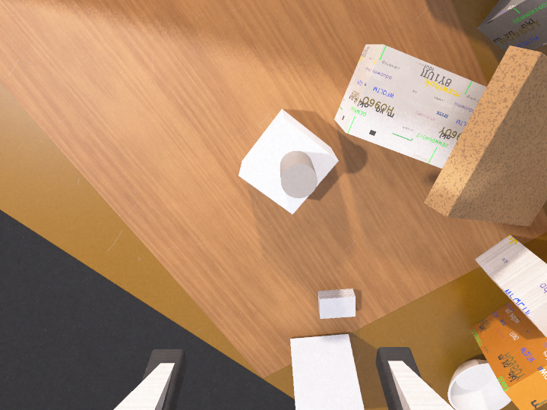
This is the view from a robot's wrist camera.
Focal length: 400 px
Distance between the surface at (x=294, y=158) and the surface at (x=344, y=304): 0.19 m
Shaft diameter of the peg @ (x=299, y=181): 0.03 m
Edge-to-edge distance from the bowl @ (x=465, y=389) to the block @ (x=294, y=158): 0.28 m
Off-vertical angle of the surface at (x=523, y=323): 23 degrees
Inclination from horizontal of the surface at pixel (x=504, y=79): 59 degrees
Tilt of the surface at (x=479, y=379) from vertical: 90 degrees
